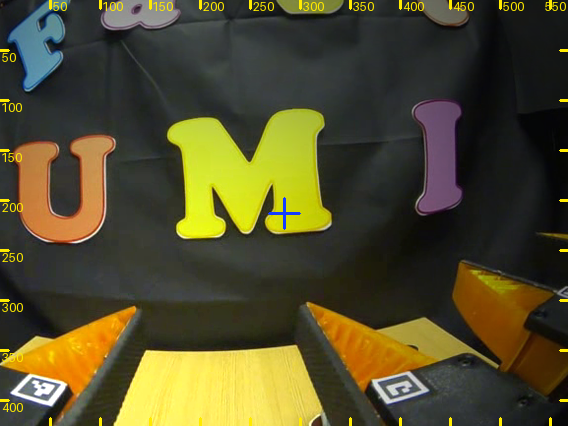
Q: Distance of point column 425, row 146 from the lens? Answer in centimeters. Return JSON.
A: {"estimate_cm": 39.4}
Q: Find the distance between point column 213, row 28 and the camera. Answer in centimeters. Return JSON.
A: {"estimate_cm": 34.7}
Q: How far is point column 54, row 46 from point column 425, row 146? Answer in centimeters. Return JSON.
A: {"estimate_cm": 58.7}
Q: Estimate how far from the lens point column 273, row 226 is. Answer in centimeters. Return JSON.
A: {"estimate_cm": 37.4}
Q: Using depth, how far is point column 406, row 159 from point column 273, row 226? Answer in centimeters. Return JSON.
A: {"estimate_cm": 19.9}
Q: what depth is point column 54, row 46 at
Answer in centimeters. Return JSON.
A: {"estimate_cm": 32.9}
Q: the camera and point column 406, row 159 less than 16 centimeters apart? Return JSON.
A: {"estimate": false}
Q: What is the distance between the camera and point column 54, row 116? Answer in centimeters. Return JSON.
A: {"estimate_cm": 33.7}
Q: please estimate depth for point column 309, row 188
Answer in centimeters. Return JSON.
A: {"estimate_cm": 37.6}
